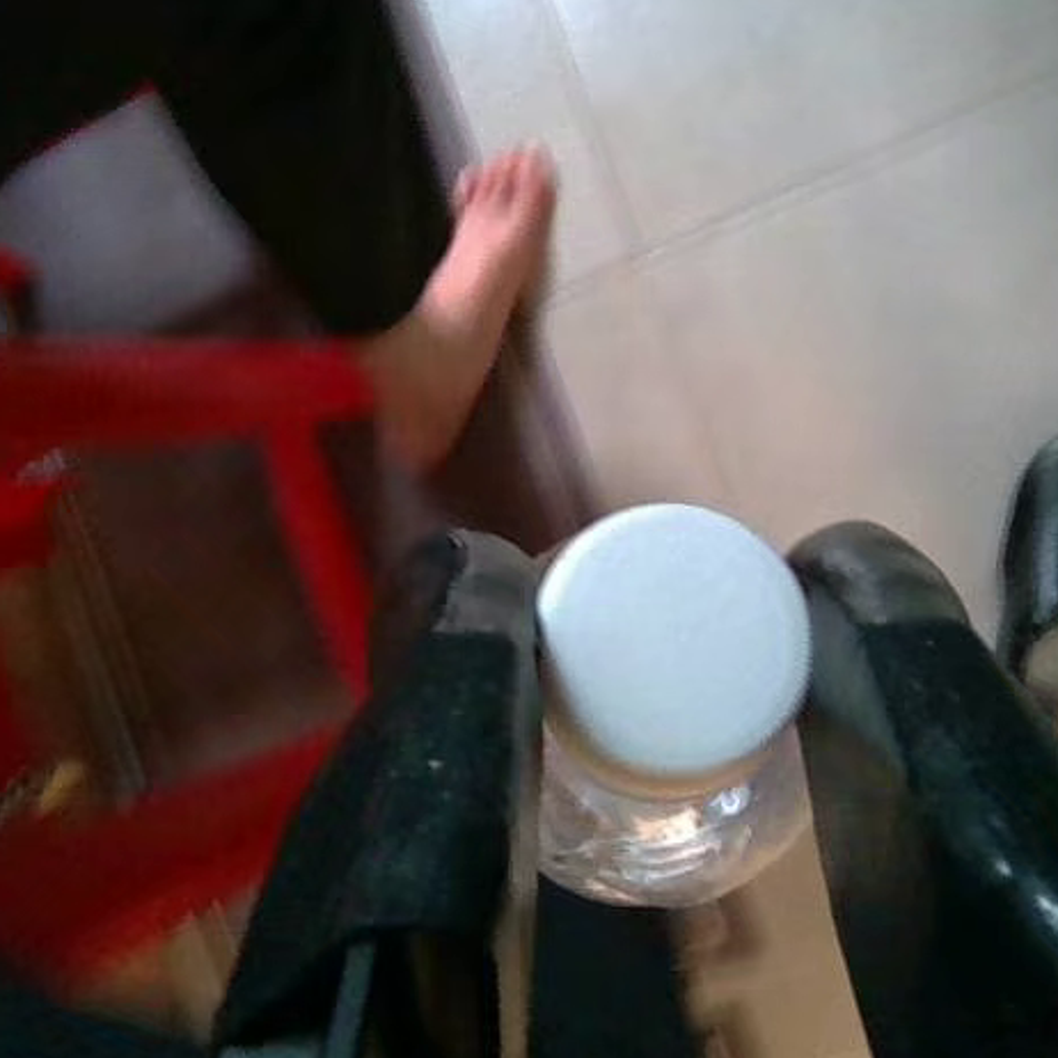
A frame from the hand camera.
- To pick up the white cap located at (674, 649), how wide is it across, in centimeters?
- 2.5cm, roughly.
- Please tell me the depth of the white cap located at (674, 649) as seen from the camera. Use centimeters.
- Estimated at 8.6cm.
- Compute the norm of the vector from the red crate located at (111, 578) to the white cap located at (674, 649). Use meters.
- Just about 0.854m.
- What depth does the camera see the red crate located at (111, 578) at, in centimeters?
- It's 81.4cm away.
